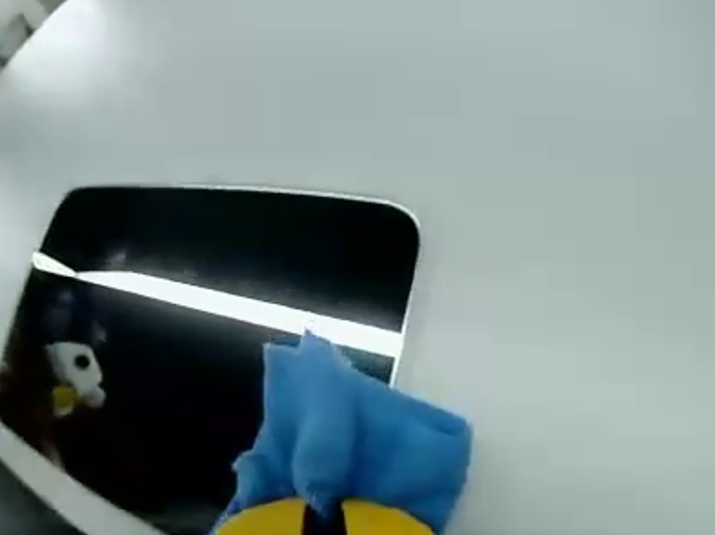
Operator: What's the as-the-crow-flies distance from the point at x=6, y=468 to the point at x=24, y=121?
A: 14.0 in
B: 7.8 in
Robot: A
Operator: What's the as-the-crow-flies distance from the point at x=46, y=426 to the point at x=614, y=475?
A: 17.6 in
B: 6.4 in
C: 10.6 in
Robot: C
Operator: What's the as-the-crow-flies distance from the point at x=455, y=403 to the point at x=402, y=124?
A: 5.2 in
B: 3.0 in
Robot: A
